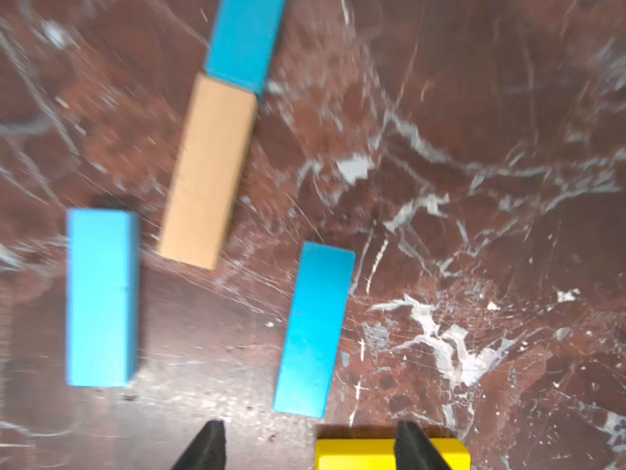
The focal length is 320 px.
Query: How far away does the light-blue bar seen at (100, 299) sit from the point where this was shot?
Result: The light-blue bar seen at (100, 299) lies at roughly 16.8 cm from the camera.
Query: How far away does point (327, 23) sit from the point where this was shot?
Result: Point (327, 23) lies at roughly 18.9 cm from the camera.
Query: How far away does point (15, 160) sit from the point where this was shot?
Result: Point (15, 160) lies at roughly 17.5 cm from the camera.
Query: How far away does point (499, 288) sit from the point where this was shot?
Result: Point (499, 288) lies at roughly 20.6 cm from the camera.
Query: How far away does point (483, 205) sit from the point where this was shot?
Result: Point (483, 205) lies at roughly 20.3 cm from the camera.
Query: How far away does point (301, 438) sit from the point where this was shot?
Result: Point (301, 438) lies at roughly 19.5 cm from the camera.
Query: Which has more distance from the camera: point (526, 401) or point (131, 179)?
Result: Seen from the camera, of point (131, 179) and point (526, 401) the further one is point (526, 401).
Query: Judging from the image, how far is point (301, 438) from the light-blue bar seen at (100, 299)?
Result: The 3D distance between point (301, 438) and the light-blue bar seen at (100, 299) comes to 13.7 cm.
